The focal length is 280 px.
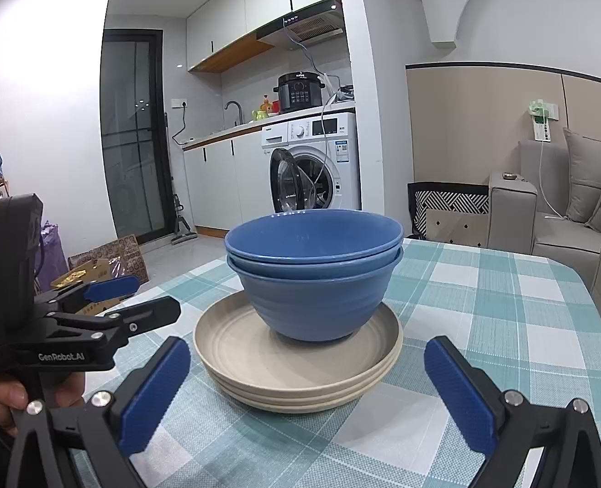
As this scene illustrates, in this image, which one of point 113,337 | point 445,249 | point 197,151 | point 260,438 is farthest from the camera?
point 197,151

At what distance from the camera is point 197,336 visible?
0.787 ft

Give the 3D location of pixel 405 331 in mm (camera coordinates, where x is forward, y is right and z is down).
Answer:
(286, 116, 96)

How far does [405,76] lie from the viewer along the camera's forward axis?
1.469 meters

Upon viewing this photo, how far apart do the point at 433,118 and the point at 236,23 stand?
1700 mm

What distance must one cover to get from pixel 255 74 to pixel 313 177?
152.6cm

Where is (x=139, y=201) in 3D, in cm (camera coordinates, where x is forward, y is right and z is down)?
(222.6, -146.5, -39.8)

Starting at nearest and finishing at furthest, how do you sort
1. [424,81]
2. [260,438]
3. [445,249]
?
[260,438] → [445,249] → [424,81]

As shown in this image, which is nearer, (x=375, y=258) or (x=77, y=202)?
(x=375, y=258)

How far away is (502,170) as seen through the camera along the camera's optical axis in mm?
1304

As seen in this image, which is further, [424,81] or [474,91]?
[424,81]

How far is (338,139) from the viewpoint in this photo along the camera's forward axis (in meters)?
1.326

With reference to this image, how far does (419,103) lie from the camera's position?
151.0 cm

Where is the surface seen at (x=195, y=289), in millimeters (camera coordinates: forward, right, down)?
(443, -176, 74)

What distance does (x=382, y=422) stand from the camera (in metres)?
0.177

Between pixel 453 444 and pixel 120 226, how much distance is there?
2641mm

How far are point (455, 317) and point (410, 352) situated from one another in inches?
3.48

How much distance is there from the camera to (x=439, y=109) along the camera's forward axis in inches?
56.77

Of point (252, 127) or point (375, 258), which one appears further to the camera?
point (252, 127)

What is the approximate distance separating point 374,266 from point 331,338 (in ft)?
0.266

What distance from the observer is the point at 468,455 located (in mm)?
127

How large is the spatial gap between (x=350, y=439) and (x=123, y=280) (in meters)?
0.246

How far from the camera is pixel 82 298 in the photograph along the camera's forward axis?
0.643 feet
